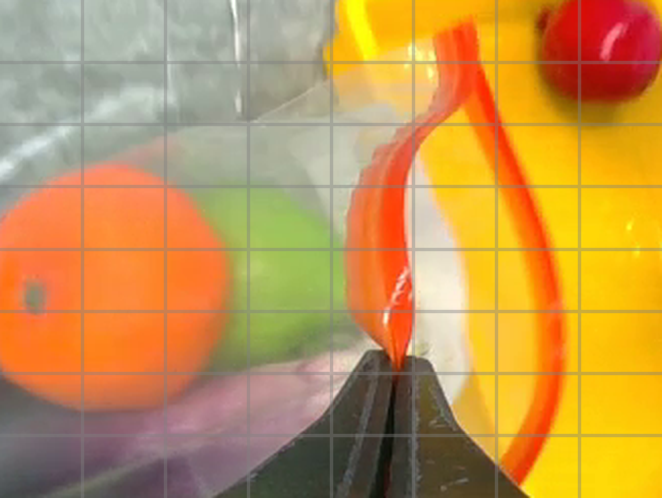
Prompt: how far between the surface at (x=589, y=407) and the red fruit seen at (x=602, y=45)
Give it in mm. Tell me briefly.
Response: 228 millimeters

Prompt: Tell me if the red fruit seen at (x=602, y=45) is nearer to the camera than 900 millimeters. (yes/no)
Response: yes

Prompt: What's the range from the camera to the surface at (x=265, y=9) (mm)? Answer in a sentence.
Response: The camera is 446 millimeters from the surface at (x=265, y=9).

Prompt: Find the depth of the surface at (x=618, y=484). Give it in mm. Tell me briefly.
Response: Looks like 496 millimeters.

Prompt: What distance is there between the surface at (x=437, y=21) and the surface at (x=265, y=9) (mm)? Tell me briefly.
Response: Looks like 101 millimeters.

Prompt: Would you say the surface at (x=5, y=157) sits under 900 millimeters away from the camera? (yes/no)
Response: yes

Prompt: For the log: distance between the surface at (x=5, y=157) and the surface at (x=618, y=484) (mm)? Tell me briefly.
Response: Roughly 403 millimeters.

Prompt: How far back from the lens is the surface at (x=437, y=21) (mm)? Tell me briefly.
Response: About 469 millimeters from the camera.

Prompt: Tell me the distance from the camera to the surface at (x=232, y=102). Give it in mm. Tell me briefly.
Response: Roughly 428 millimeters from the viewpoint.

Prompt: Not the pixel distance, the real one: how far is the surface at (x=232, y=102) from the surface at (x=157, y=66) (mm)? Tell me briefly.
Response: ~41 millimeters

